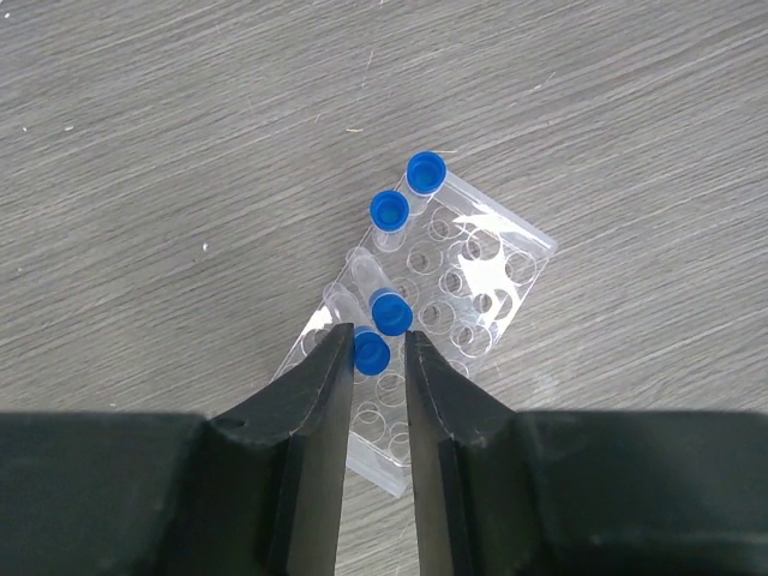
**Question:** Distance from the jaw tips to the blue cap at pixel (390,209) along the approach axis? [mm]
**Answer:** 41 mm along the approach axis.

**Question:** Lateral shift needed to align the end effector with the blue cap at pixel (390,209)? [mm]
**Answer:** 4 mm right.

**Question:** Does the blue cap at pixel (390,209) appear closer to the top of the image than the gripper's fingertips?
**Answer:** Yes.

